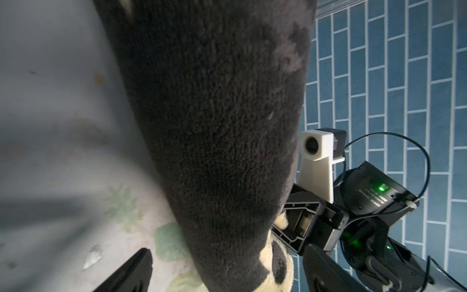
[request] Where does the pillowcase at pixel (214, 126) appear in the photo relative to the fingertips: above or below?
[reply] Above.
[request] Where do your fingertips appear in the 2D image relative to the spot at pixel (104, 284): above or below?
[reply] Above.
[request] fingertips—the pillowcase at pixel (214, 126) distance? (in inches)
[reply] Approx. 3 inches.
